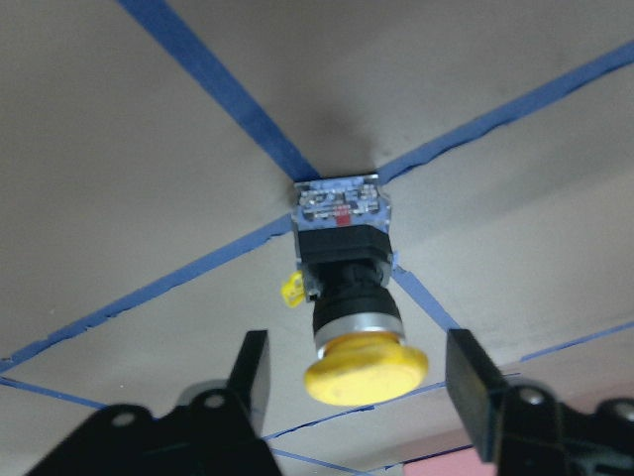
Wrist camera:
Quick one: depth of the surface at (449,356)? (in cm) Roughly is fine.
15
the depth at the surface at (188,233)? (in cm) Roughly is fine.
20
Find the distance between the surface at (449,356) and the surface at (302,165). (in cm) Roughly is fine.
9
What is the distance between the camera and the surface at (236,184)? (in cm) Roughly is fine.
18
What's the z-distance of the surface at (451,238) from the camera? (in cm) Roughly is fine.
23
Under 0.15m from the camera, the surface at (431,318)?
No.
